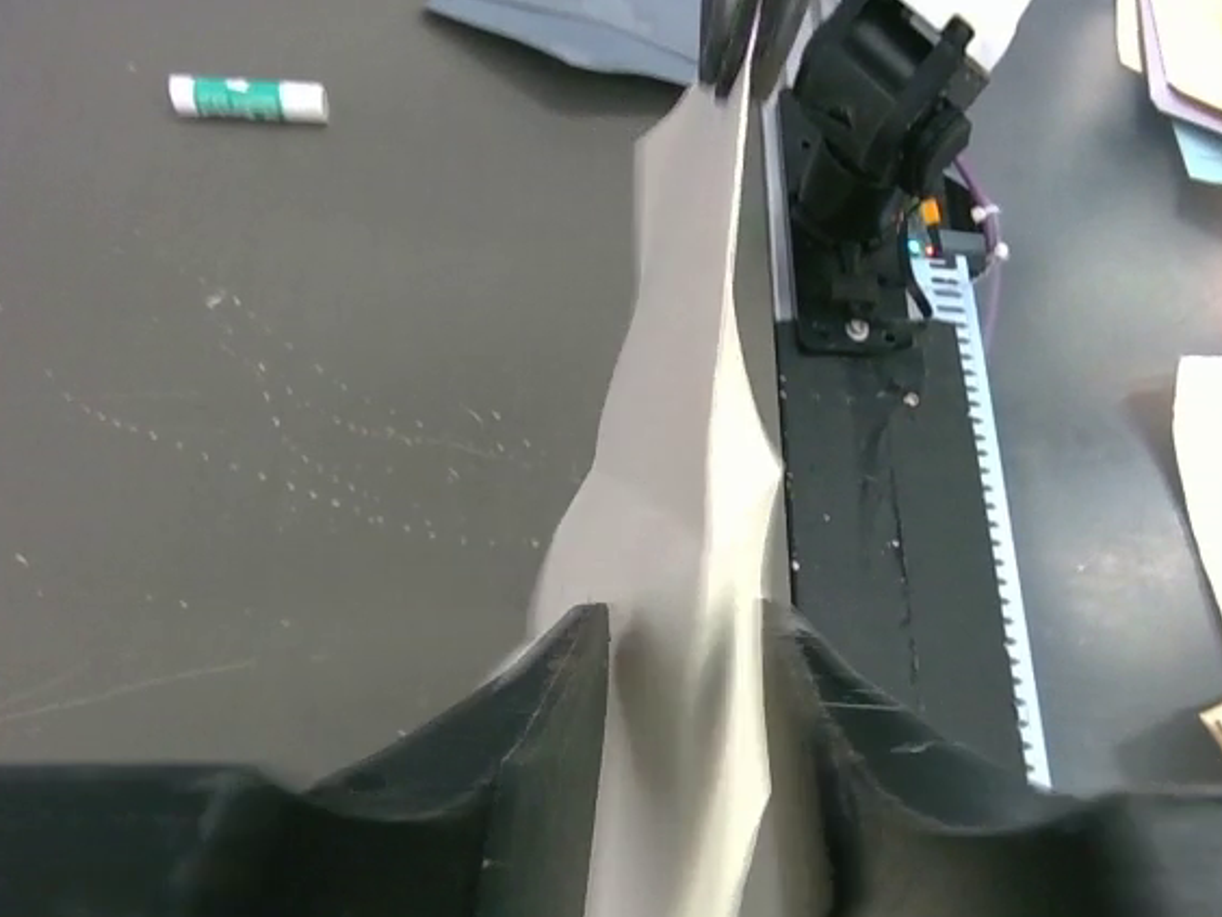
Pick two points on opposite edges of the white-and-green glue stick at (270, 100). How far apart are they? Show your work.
Physical size ≈ 8.6 cm
Endpoints: (169, 94), (326, 104)
Apparent size = √((326 - 169)² + (104 - 94)²) = 157 px
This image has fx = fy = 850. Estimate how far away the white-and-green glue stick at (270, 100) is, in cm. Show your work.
Distance from the camera = focal length × physical size / apparent size = 850 × 8.6 / 157 = 46.6 cm
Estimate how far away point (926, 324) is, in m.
0.509
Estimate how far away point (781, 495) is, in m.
0.465
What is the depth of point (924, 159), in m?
0.417
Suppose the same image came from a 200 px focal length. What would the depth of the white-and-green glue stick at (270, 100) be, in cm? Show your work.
Distance from the camera = focal length × physical size / apparent size = 200 × 8.6 / 157 = 11.0 cm
